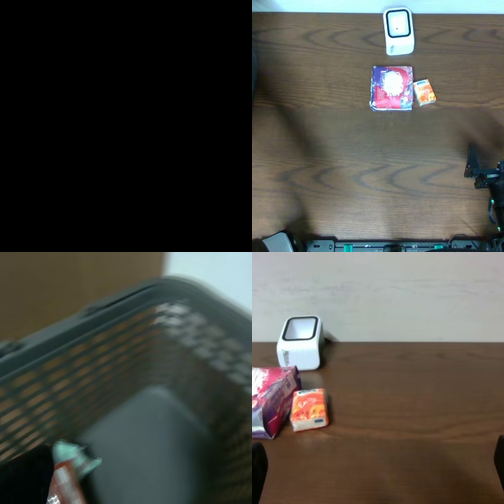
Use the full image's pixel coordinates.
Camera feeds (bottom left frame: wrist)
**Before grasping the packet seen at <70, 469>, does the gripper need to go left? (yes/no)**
Yes.

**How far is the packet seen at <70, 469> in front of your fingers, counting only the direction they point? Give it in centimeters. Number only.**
19.1

